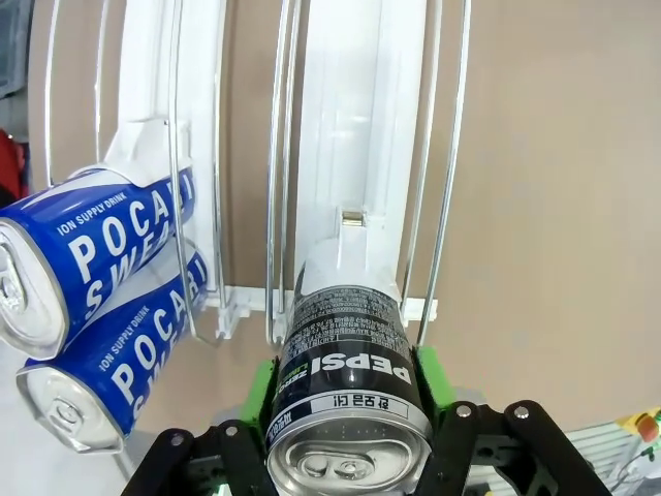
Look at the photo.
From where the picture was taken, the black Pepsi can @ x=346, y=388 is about 4.0 in away.
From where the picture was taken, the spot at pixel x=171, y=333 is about 6.7 in away.
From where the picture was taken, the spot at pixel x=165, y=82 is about 7.4 in away.
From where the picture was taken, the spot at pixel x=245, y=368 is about 10.8 in away.
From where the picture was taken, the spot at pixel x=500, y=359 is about 10.8 in away.
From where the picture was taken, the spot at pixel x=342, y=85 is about 7.5 in away.
